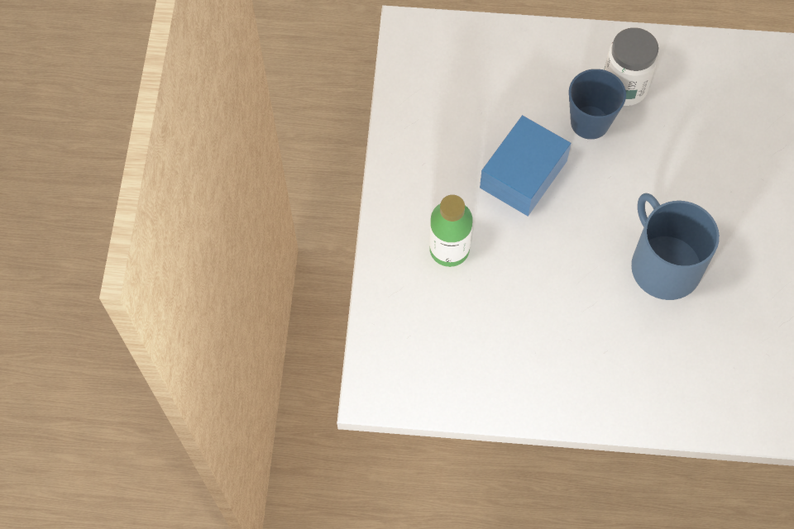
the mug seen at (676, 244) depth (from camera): 1.70m.
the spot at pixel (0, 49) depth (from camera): 2.89m.
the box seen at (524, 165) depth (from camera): 1.69m.
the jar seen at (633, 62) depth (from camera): 1.69m.
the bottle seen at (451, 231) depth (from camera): 1.61m.
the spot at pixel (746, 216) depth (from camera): 1.72m.
